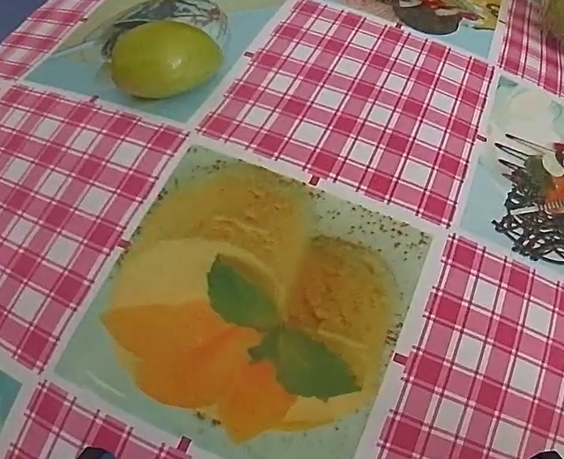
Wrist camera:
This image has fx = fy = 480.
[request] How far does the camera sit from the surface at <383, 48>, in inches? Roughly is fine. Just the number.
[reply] 10
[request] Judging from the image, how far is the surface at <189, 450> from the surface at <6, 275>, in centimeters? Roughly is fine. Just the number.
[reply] 11
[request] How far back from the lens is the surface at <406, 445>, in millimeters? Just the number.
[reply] 148
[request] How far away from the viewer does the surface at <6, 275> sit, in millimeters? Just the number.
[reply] 176
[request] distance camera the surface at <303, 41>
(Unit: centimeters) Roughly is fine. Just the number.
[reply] 25
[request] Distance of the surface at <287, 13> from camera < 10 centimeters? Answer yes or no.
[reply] no
